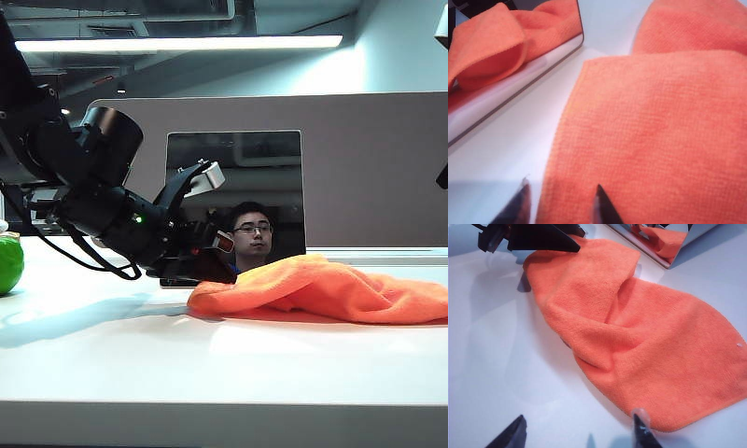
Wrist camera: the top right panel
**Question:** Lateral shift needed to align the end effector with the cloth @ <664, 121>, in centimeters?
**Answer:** I'd say 4.4 cm to the right.

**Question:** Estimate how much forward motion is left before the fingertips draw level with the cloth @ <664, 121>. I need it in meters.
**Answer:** Roughly 0.024 m ahead of the tips.

